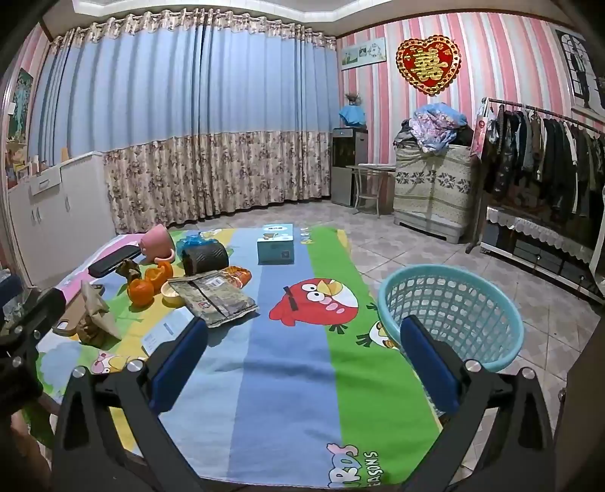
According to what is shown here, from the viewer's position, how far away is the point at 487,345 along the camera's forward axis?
0.29 metres

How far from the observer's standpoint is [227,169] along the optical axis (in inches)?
95.05

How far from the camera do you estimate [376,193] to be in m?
2.70

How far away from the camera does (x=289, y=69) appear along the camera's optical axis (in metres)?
2.32

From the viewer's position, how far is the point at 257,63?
2.08 m

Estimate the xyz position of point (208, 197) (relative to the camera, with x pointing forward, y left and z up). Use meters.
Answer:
(2.384, 1.040, 0.558)

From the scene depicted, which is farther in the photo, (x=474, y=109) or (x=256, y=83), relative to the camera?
(x=256, y=83)

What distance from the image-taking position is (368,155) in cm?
281.9

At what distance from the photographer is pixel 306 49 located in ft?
7.56

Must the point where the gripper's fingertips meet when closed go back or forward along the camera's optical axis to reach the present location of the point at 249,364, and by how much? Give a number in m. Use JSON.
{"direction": "forward", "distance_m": 0.093}

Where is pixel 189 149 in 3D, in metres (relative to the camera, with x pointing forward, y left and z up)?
(2.064, 1.182, 1.026)

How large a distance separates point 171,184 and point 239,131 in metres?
0.96

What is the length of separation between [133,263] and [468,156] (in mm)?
2158

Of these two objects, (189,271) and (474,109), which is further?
(474,109)

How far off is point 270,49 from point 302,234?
2867mm

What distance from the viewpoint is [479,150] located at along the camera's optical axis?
4.317 ft

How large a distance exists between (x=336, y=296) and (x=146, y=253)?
415 millimetres

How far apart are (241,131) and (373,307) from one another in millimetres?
2590

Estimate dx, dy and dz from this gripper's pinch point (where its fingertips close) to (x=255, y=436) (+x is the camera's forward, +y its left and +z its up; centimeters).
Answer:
(1.8, 4.2, -12.3)

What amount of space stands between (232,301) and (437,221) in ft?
6.70

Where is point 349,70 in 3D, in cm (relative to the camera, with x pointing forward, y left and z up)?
(254.2, -66.0, 250.4)

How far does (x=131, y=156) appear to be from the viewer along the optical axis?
1708 mm

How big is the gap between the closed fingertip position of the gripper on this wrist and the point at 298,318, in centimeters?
18.7

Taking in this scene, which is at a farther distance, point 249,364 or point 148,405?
point 249,364

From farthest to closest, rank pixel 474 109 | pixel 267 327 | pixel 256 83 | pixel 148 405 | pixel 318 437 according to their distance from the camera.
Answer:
pixel 256 83, pixel 474 109, pixel 267 327, pixel 318 437, pixel 148 405

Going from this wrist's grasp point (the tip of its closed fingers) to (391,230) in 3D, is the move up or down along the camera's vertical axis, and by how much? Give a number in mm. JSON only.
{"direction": "up", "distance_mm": 209}

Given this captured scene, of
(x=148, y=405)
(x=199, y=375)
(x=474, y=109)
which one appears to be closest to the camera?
(x=148, y=405)
